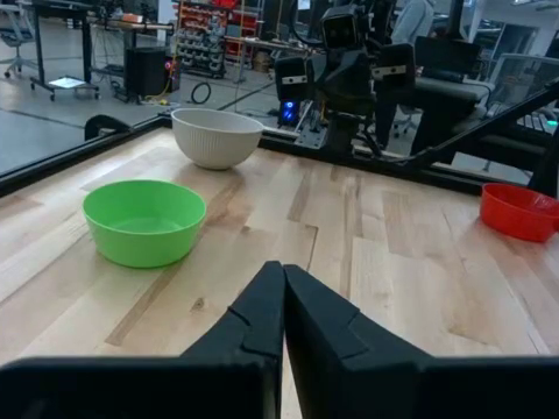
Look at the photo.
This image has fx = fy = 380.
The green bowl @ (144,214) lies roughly 13.4 inches from the fingertips.
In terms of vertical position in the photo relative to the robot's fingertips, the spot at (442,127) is further up.
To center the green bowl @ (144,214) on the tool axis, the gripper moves 5.0 inches to the left and 3.6 inches down.
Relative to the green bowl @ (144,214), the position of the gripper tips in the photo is lower.
